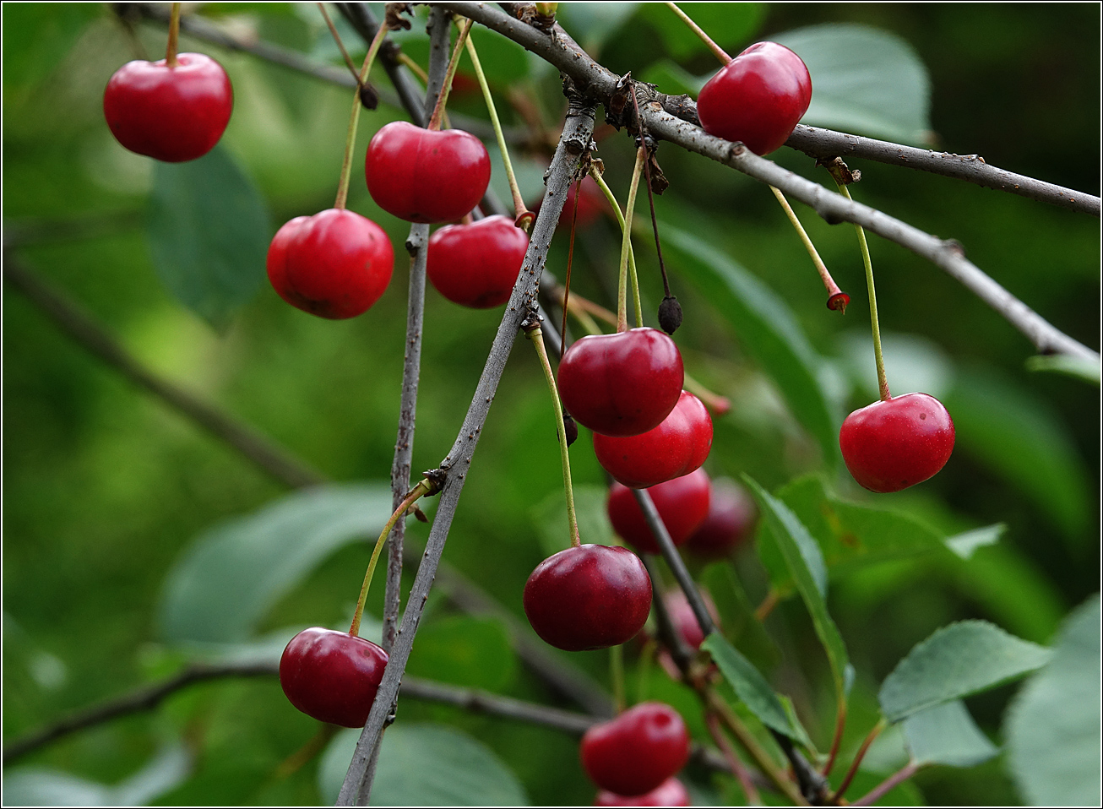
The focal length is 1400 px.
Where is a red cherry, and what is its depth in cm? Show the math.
Position in the image: (169, 107)
Edge pixels: (104, 112), (233, 100)
Size in pixels = √((233 − 104)² + (112 − 100)²) = 130 px
Real size ≈ 2.2 cm
Depth = focal length × real size ÷ size in pixels = 1400 × 2.2 ÷ 130 = 23.7 cm
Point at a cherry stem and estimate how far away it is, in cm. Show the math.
Position in the image: (559, 431)
Edge pixels: (537, 323), (579, 545)
Size in pixels = √((579 − 537)² + (545 − 323)²) = 226 px
Real size ≈ 3.2 cm
Depth = focal length × real size ÷ size in pixels = 1400 × 3.2 ÷ 226 = 19.8 cm
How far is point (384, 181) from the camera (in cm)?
22.1
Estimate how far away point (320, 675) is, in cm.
20.7
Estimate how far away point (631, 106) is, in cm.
19.6
